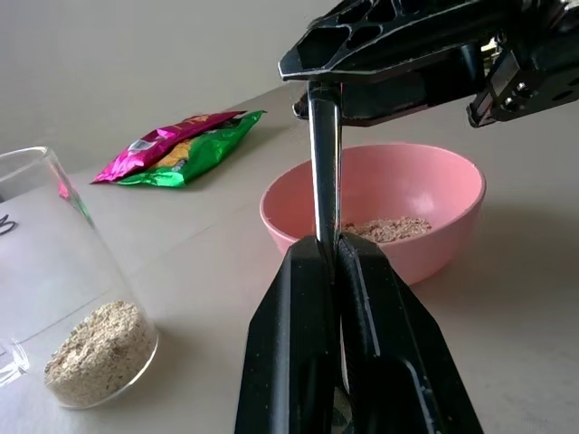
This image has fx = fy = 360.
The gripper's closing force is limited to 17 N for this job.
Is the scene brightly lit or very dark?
Fairly brightly lit
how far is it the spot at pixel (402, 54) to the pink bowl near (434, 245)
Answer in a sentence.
The actual distance between the spot at pixel (402, 54) and the pink bowl near (434, 245) is close to 10.6cm.
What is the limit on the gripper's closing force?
The gripper's closing force is limited to 17 N.
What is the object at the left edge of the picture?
A clear pitcher or jug
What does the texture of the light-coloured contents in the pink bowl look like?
Grainy and flaky, like oats
